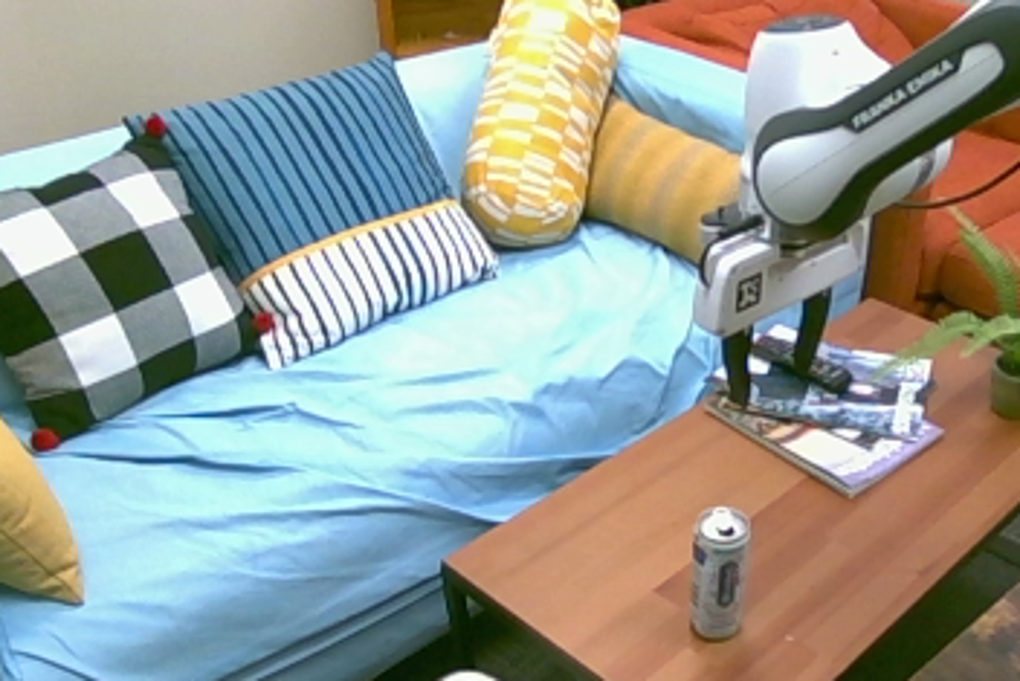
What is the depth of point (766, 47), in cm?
91.4
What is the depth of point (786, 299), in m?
1.046
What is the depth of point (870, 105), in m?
0.785
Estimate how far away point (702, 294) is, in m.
0.994
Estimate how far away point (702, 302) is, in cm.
99.7
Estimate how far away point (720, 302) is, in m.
0.984
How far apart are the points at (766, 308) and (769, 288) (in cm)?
2.0
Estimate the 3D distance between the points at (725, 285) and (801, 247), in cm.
8.2
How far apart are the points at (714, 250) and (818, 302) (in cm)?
16.6
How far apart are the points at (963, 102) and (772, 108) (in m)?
0.213
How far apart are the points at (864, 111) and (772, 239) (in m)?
0.213
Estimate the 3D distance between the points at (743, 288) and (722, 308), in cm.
2.8
